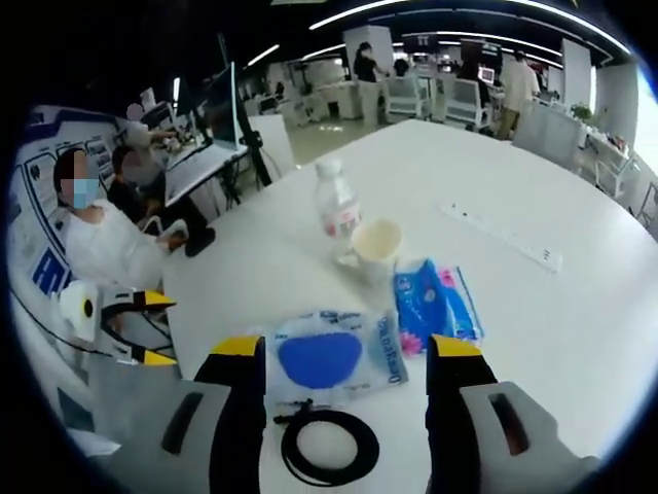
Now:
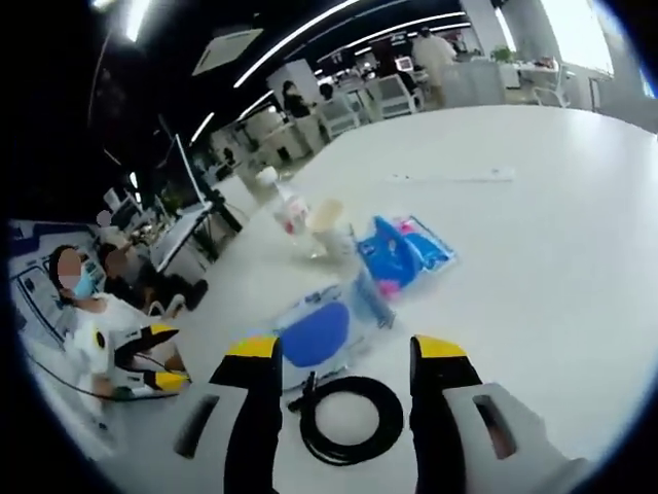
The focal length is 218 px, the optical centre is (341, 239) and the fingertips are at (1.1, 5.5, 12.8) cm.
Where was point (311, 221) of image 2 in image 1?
[358, 236]
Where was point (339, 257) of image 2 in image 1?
[371, 280]
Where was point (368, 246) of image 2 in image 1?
[405, 282]
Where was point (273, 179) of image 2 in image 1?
[334, 172]
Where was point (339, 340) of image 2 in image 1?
[344, 374]
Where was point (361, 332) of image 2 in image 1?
[369, 378]
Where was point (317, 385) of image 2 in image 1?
[310, 411]
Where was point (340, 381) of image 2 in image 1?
[332, 413]
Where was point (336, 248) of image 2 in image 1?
[373, 272]
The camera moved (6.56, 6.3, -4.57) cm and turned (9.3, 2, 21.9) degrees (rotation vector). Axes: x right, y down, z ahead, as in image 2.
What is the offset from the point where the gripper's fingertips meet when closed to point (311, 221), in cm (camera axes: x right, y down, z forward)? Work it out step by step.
Same point in image 1: (358, 236)
Lens distortion: small
Without the rotation = (358, 236) rotated by (-9.3, -2, -21.9) degrees = (355, 266)
Parallax in y = 266 - 221 = 45 px
Pixels from centre = 266 - 239 = 27 px
Depth = (focal length · move down - pixels from centre · move ahead) / parallax = (218 · 6.3 - 27 · (-4.57)) / 45 = (1373.4 - (-123.39)) / 45 = 1496.79 / 45 = 33.3 cm
Right of the camera = (x - centre x) · depth / focal length = (311 - 341) · 33.3 / 218 = -4.6 cm
Down from the camera = (y - centre y) · depth / focal length = (221 - 239) · 33.3 / 218 = -2.7 cm
Offset = (right, down, depth) - fingertips = (-4.6, -2.7, 33.3) - (1.1, 5.5, 12.8) = (-5.7, -8.2, 20.5) cm
Between the fingers? no
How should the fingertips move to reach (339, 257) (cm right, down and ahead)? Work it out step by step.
Same point in image 1: (371, 280)
Lens distortion: small
Without the rotation = (371, 280) rotated by (-9.3, -2, -21.9) degrees = (385, 303)
Parallax in x = 385 - 339 = 46 px
Pixels from centre = 385 - 341 = 44 px
Depth = (focal length · move right - pixels from centre · move ahead) / parallax = (218 · 6.56 - 44 · (-4.57)) / 46 = (1430.08 - (-201.08)) / 46 = 1631.16 / 46 = 35.5 cm
Right of the camera = (x - centre x) · depth / focal length = (339 - 341) · 35.5 / 218 = -0.3 cm
Down from the camera = (y - centre y) · depth / focal length = (257 - 239) · 35.5 / 218 = 2.9 cm
Offset = (right, down, depth) - fingertips = (-0.3, 2.9, 35.5) - (1.1, 5.5, 12.8) = (-1.4, -2.6, 22.7) cm
Between the fingers? no
